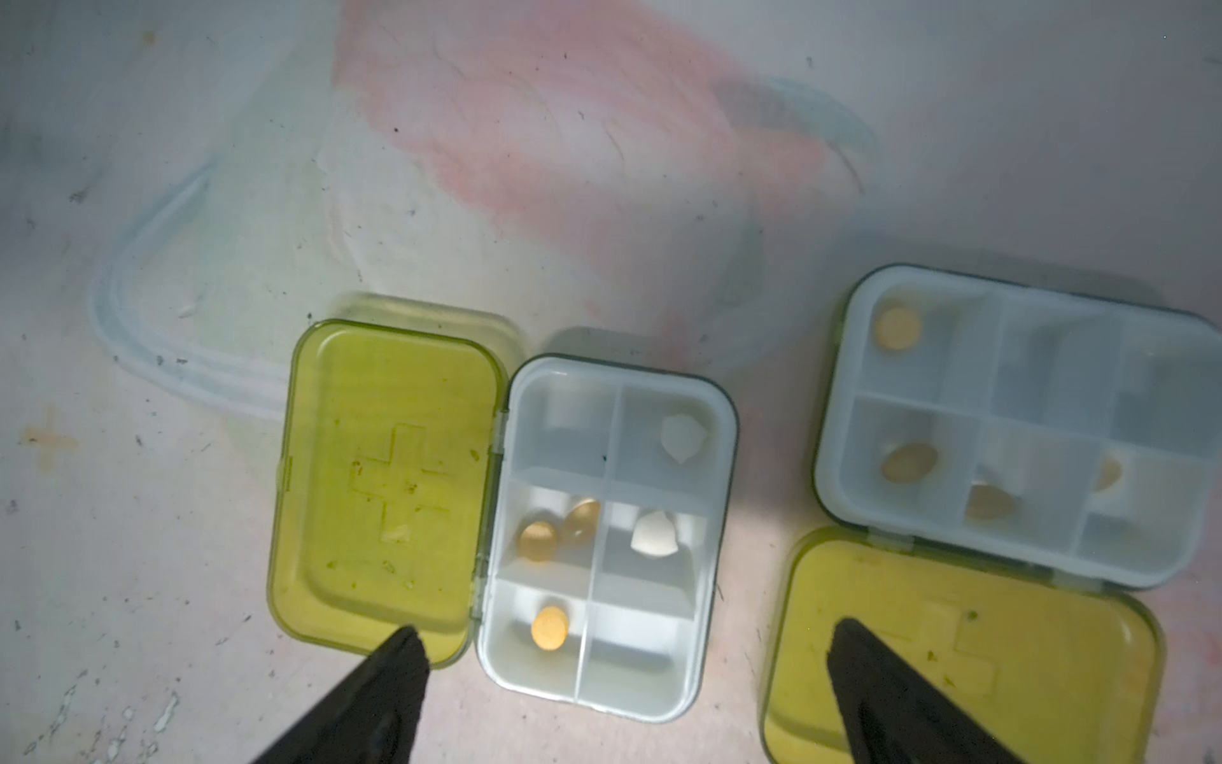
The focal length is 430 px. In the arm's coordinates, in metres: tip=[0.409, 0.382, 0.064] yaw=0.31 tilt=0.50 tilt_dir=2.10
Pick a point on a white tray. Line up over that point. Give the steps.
White tray: at (608, 529)
Spot straight below the gripper: (632, 564)
Gap right in the picture ~ -0.008 m
Gap up in the picture ~ 0.010 m
Picture right, in the arm's axes = (cos(yaw), sin(yaw)) = (cos(0.31), sin(0.31)) = (0.952, 0.305)
Picture up, in the arm's axes = (-sin(yaw), cos(yaw)) = (-0.305, 0.952)
Move = gap right * picture right + gap up * picture up = -0.008 * (0.952, 0.305) + 0.010 * (-0.305, 0.952) = (-0.011, 0.007) m
Goal = tip + move = (0.409, 0.382) + (-0.011, 0.007) = (0.398, 0.389) m
Distance to move = sqrt((-0.011)**2 + 0.007**2) = 0.013 m
Lined up to begin with (within 0.02 m)? 0.013 < 0.02, so yes
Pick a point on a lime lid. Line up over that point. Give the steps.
Lime lid: at (387, 483)
Spot straight below the gripper: (632, 564)
Gap right in the picture ~ -0.086 m
Gap up in the picture ~ 0.021 m
Picture right, in the arm's axes = (cos(yaw), sin(yaw)) = (cos(0.31), sin(0.31)) = (0.952, 0.305)
Picture up, in the arm's axes = (-sin(yaw), cos(yaw)) = (-0.305, 0.952)
Move = gap right * picture right + gap up * picture up = -0.086 * (0.952, 0.305) + 0.021 * (-0.305, 0.952) = (-0.088, -0.006) m
Goal = tip + move = (0.409, 0.382) + (-0.088, -0.006) = (0.321, 0.376) m
Distance to move = sqrt((-0.088)**2 + (-0.006)**2) = 0.088 m
Lined up to begin with (within 0.02 m)? 0.088 >= 0.02, so no
